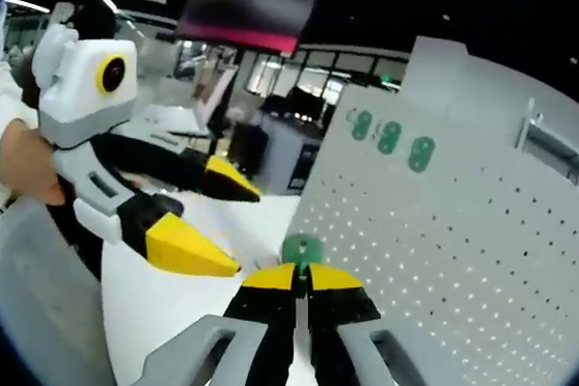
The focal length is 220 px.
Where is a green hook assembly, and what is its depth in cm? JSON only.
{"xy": [301, 249], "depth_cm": 12.4}
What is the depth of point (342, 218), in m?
0.323
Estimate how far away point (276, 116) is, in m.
2.759
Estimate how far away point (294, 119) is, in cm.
296.0
